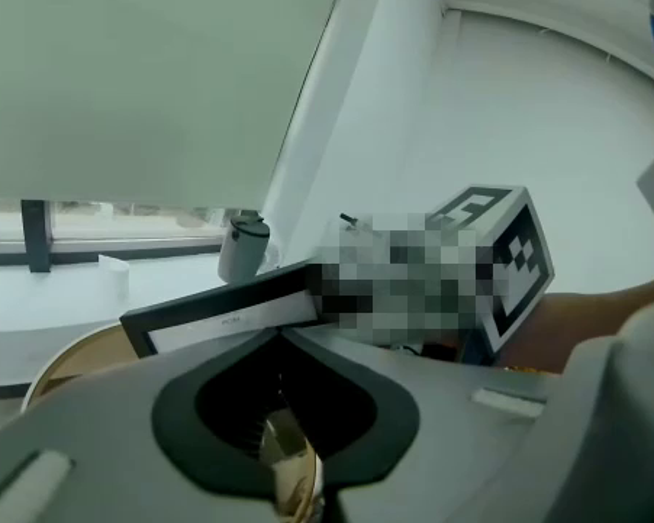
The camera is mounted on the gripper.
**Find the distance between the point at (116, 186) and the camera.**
45.3 cm

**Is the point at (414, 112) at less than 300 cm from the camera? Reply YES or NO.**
YES

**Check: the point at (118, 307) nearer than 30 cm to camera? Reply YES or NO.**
NO

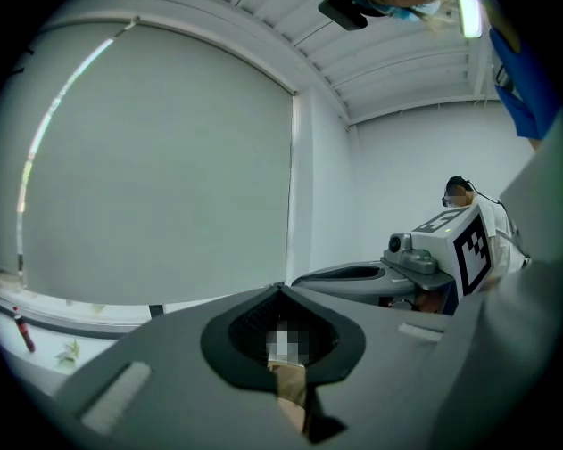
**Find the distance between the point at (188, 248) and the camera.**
62.9 cm

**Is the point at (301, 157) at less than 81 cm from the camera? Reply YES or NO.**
NO

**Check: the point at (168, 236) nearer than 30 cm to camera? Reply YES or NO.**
NO

